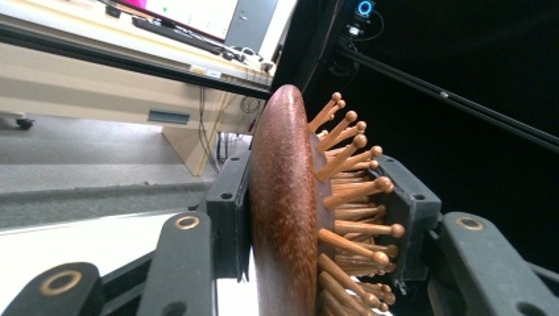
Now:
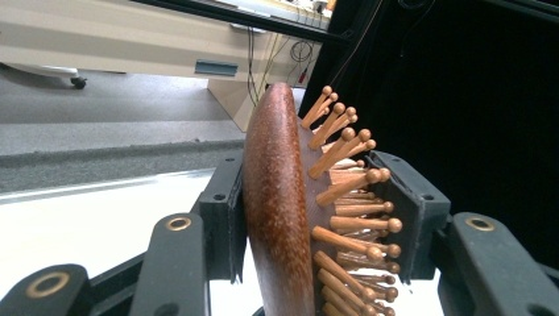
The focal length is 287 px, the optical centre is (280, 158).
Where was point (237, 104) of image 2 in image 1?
[189, 150]
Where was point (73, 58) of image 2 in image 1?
[22, 103]
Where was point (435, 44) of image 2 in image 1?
[359, 105]
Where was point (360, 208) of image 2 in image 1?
moved
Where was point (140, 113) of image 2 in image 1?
[89, 156]
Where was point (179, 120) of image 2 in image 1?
[130, 163]
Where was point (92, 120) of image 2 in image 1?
[36, 162]
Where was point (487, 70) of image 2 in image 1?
[397, 129]
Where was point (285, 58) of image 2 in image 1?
[235, 109]
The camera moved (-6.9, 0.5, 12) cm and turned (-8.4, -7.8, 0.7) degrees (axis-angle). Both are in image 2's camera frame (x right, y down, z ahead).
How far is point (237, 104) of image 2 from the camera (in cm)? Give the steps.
In image 1: (189, 150)
Lens distortion: small
Corrected for the turn = (189, 150) rotated by (8.4, 7.8, -0.7) degrees = (229, 109)
Parallax in x = 229 - 237 = -8 px, too small to triangulate
Depth by eye ≈ 171.1 cm
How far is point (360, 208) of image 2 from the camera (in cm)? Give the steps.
In image 1: it moved, so can't triangulate
Depth by eye ≈ 9.4 cm
